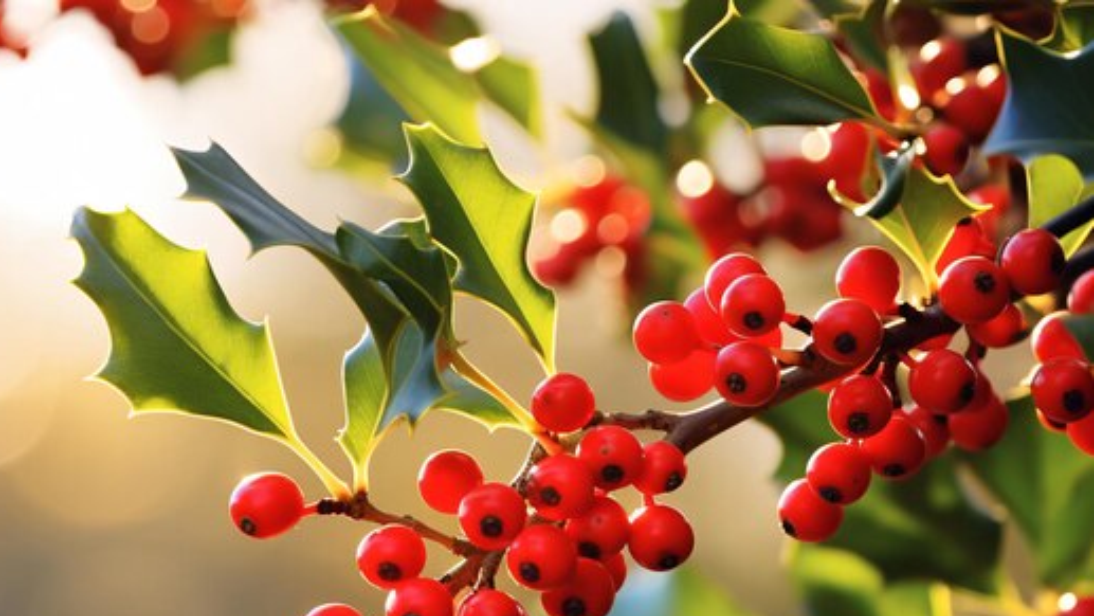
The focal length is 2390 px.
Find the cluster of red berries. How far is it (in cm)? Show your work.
Location: (597, 231)
Edges: (549, 284), (637, 189)
Apparent size = √((637 − 549)² + (284 − 189)²) = 129 px
Actual size ≈ 2.1 cm
Depth = focal length × actual size / apparent size = 2390 × 2.1 / 129 = 38.9 cm
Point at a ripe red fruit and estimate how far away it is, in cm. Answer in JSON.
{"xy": [580, 595], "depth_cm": 23.8}
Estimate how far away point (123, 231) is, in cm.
25.7
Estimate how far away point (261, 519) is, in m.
0.25
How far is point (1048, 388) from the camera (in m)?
0.24
